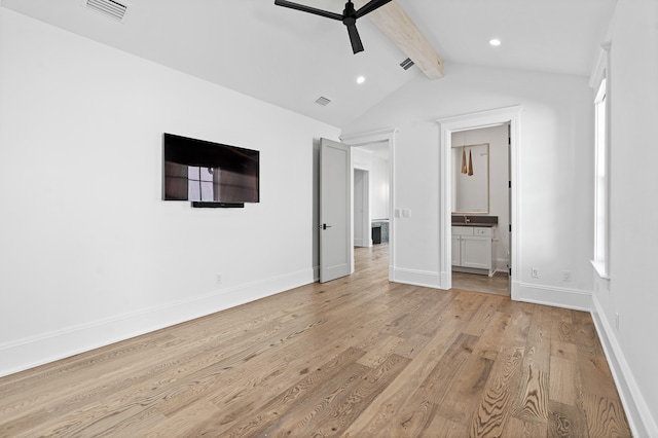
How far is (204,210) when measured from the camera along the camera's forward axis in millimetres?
3752

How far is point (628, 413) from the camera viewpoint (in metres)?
1.85

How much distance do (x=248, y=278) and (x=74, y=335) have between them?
1.87 metres

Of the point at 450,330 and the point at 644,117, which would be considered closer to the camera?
the point at 644,117

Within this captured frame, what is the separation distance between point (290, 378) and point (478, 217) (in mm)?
4938

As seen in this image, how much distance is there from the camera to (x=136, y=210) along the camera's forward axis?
3.17m

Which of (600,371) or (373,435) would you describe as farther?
(600,371)

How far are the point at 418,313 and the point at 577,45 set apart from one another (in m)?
3.10

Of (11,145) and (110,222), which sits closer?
(11,145)

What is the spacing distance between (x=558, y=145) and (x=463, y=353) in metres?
2.83

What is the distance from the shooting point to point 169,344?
2936 mm

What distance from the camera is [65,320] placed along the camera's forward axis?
2.72 meters

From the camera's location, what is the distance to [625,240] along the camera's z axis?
2127 mm

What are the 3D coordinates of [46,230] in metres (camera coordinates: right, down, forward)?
(-2.24, 0.09, 2.63)

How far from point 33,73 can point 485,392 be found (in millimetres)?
4007

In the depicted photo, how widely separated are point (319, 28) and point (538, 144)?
2.95 m

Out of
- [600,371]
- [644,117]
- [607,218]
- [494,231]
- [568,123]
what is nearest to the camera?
[644,117]

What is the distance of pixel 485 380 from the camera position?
2275 millimetres

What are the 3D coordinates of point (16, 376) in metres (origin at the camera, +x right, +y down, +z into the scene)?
(-2.27, 1.15, 2.40)

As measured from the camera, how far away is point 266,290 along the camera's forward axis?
177 inches

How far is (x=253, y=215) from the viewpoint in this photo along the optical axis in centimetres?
434

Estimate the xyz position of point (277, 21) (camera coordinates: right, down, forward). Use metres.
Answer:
(-0.51, -1.95, 3.26)

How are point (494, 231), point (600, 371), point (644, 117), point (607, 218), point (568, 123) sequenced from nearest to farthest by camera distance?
point (644, 117)
point (600, 371)
point (607, 218)
point (568, 123)
point (494, 231)
